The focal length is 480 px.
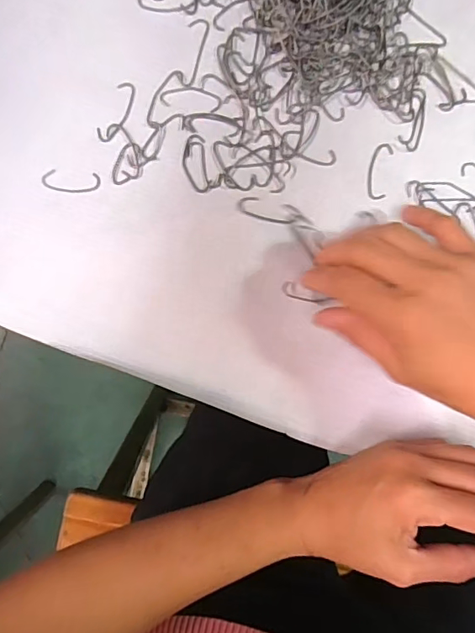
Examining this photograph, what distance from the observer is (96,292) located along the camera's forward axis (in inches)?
12.24

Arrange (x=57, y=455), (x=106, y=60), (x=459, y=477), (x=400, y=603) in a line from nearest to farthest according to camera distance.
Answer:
1. (x=459, y=477)
2. (x=106, y=60)
3. (x=400, y=603)
4. (x=57, y=455)

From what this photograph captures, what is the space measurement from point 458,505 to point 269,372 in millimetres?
128

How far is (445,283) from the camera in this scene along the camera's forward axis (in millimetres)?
236

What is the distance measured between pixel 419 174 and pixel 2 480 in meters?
1.114

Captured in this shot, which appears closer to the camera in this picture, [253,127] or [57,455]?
[253,127]

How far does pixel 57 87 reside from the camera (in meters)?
0.310

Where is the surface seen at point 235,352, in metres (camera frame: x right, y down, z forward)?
(-0.001, 0.023, 0.314)

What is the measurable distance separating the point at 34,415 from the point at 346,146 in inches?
38.90

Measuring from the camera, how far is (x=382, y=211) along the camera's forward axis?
0.314 metres

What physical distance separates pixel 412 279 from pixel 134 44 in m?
0.228

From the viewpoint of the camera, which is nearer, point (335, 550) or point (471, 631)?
point (335, 550)

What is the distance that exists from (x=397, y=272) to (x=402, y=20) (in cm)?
17.8

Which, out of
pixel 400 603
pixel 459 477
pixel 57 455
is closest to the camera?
pixel 459 477

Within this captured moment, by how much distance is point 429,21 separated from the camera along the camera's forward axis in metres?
0.310

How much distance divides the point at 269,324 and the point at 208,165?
109mm

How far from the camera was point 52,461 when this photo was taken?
3.566 feet

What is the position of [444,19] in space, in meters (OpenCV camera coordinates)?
(0.132, -0.189, 0.310)

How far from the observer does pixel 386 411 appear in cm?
31.5

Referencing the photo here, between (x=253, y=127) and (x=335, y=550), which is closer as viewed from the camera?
(x=335, y=550)

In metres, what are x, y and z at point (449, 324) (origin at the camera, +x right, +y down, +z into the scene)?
(0.101, 0.004, 0.232)

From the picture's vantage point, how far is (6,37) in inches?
12.05

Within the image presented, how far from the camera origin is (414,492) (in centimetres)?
25.7
